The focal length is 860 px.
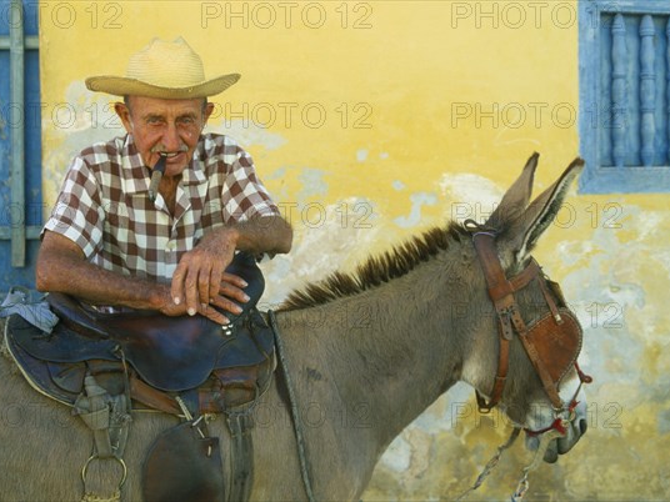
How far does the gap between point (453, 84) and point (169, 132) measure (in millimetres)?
2595

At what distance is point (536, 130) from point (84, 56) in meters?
2.68

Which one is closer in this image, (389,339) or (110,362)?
(110,362)

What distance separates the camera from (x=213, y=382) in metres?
2.70

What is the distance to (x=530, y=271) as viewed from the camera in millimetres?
3074

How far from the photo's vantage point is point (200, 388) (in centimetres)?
267

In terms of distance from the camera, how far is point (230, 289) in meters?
2.79

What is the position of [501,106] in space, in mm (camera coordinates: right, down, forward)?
(1002, -867, 5193)

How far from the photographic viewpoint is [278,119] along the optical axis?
5.02 meters

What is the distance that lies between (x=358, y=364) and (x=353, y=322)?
0.15 m

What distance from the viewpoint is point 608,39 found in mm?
5351

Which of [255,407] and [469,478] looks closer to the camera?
[255,407]

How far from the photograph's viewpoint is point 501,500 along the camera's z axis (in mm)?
5315

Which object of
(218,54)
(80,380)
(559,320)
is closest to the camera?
(80,380)

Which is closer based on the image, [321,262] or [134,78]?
[134,78]

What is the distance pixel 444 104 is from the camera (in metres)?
5.15

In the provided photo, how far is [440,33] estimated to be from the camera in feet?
16.8

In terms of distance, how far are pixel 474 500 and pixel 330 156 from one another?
89.8 inches

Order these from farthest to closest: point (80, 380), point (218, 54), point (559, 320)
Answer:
point (218, 54), point (559, 320), point (80, 380)

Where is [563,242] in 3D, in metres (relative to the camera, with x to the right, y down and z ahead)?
(1.38, -0.05, 5.23)

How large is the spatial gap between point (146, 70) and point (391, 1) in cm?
247

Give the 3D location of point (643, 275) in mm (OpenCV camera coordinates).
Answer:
(1892, 150, 5322)

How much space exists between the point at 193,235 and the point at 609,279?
9.89 ft
